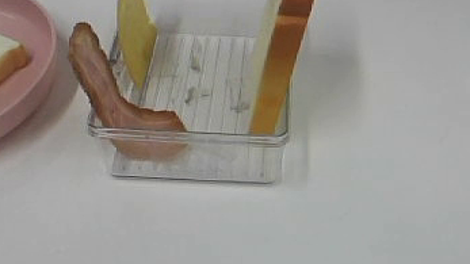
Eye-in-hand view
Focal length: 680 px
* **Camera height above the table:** 0.35 metres
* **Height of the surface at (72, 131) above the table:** 0.00 metres
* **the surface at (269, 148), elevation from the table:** 0.04 metres
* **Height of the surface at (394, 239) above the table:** 0.00 metres
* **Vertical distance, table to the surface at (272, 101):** 0.04 metres
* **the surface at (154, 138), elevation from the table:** 0.04 metres
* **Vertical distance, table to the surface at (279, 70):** 0.07 metres
